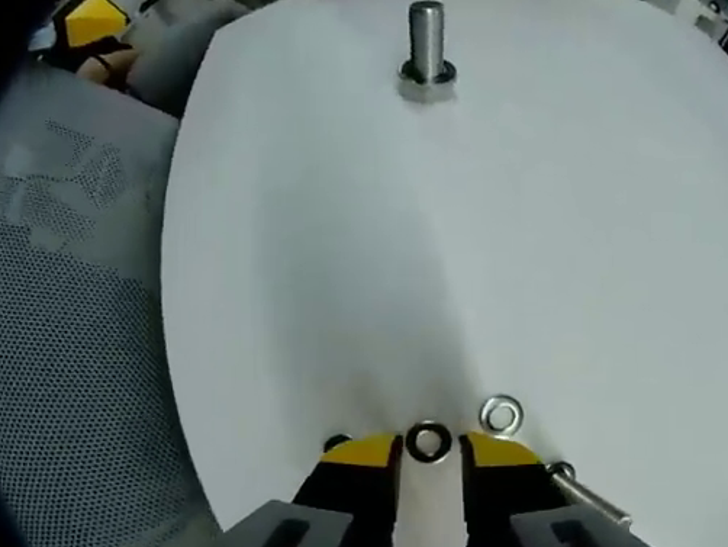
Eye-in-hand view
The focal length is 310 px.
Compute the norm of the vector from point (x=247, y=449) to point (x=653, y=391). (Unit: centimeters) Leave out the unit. 21.4
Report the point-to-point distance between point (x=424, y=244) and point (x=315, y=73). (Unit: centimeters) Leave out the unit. 17.7
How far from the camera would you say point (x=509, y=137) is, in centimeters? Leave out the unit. 15.6
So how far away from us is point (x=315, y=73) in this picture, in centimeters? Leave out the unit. 20.8
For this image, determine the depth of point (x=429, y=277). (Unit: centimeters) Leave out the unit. 13.8
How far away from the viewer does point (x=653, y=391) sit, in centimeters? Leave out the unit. 9.6
